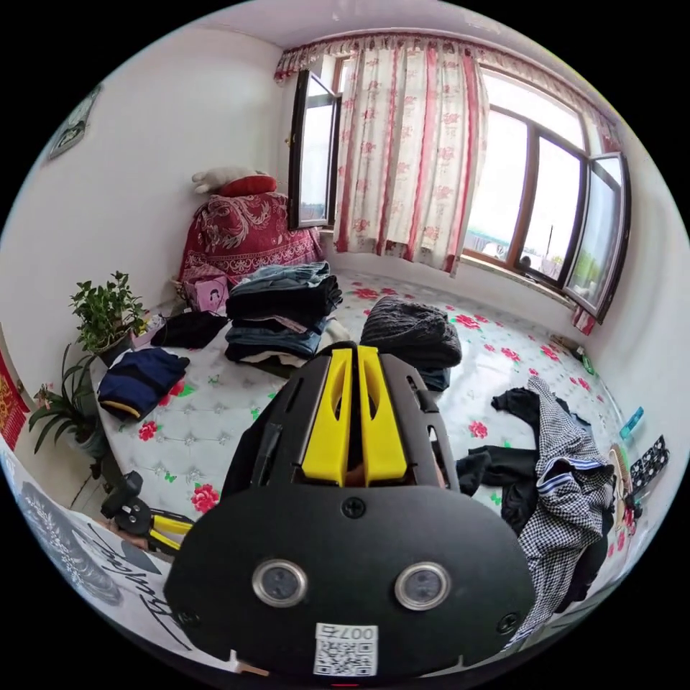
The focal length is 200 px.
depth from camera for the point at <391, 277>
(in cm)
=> 168.2
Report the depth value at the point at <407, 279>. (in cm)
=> 164.6
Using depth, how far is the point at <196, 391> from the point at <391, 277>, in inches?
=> 64.5
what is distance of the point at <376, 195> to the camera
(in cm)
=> 128.7
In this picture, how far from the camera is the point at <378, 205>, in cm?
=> 132.6
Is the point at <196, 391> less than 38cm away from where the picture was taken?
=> No
